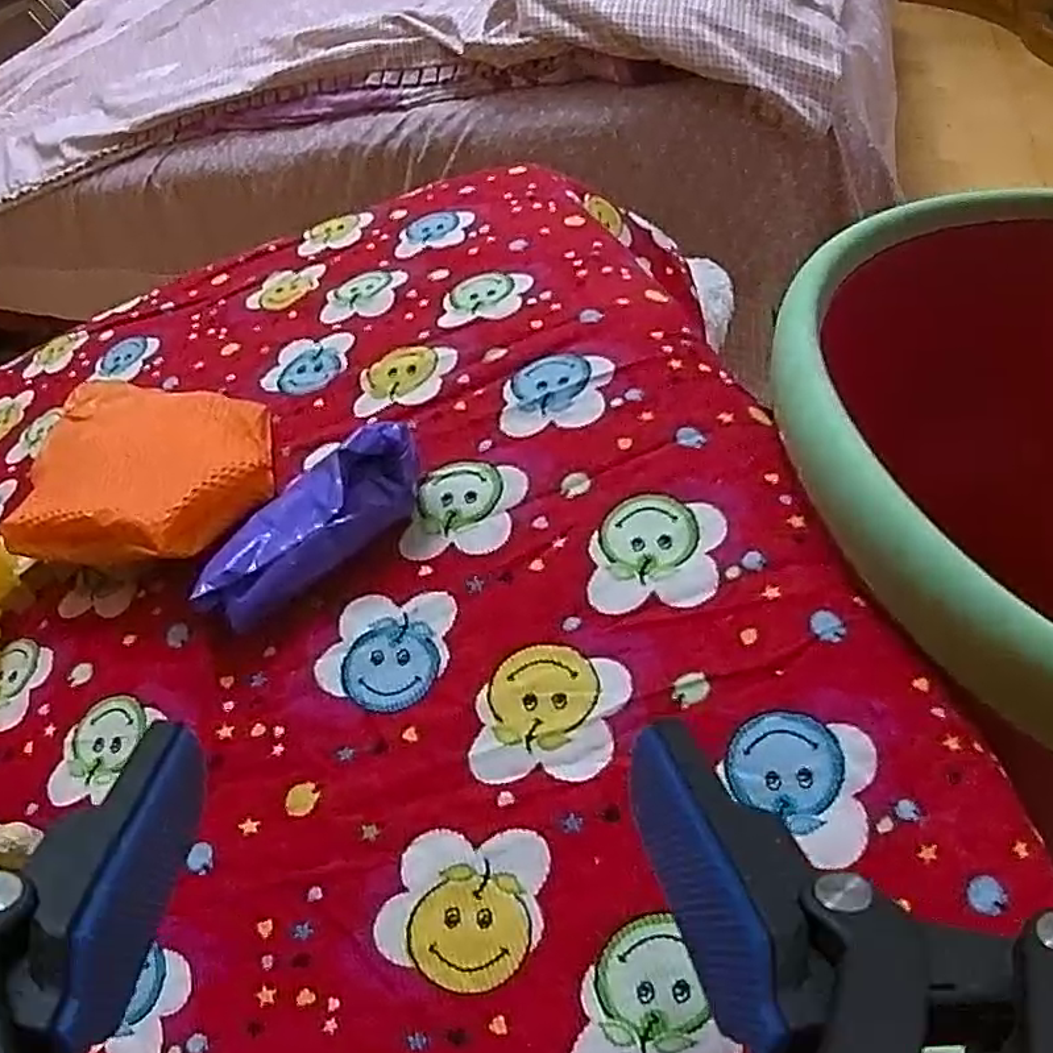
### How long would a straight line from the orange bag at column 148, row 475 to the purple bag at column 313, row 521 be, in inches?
The distance from the orange bag at column 148, row 475 to the purple bag at column 313, row 521 is 2.4 inches.

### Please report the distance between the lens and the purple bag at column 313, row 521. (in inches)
From the lens, the purple bag at column 313, row 521 is about 8.7 inches away.

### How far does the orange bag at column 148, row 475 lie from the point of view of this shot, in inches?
As far as I can tell, the orange bag at column 148, row 475 is 9.6 inches from the camera.

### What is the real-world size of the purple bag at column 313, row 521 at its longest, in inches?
The length of the purple bag at column 313, row 521 is about 2.9 inches.

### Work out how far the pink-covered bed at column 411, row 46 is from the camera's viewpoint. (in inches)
The distance between the lens and the pink-covered bed at column 411, row 46 is 31.8 inches.

